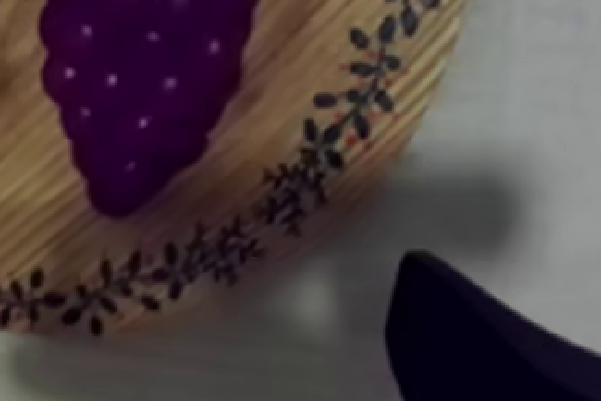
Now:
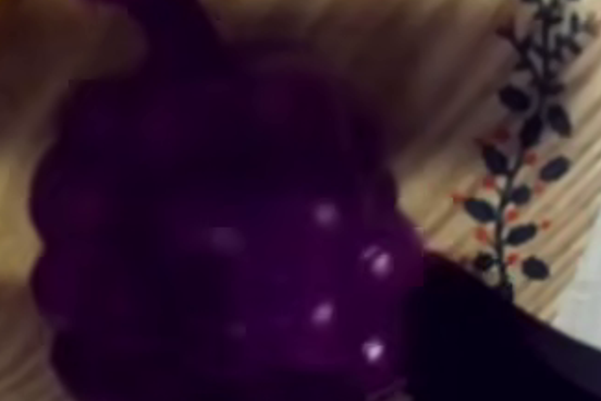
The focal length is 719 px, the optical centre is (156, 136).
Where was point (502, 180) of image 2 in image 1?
out of view
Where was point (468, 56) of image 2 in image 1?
out of view
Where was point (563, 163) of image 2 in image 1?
out of view
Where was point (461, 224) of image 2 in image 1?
out of view
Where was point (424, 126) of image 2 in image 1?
out of view
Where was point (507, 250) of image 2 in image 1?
out of view
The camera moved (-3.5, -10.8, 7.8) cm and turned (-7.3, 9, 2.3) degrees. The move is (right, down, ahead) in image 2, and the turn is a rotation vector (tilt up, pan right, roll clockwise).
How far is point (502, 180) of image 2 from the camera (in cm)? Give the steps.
In image 1: out of view, so can't triangulate
Estimated depth ≈ 14.6 cm
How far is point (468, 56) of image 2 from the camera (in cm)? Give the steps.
In image 1: out of view, so can't triangulate
Estimated depth ≈ 14.1 cm
